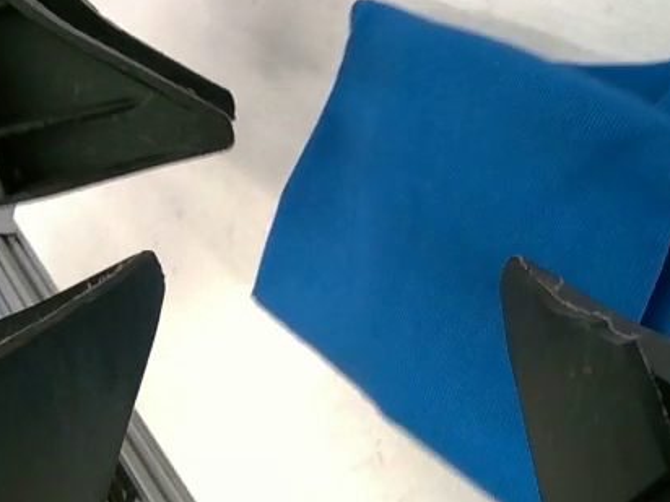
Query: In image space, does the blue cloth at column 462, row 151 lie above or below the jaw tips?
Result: above
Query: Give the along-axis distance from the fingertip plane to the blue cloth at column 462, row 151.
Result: 0.108 m
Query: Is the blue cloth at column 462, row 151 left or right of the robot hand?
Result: right
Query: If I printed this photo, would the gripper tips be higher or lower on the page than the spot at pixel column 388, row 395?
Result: higher
